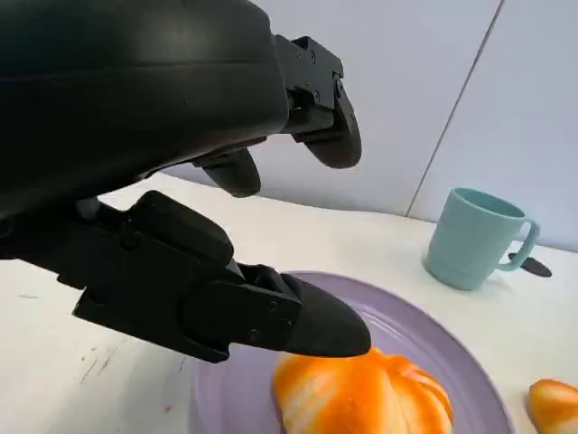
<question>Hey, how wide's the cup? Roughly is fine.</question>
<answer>10 cm.</answer>
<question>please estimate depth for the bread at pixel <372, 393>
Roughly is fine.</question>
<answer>18 cm.</answer>
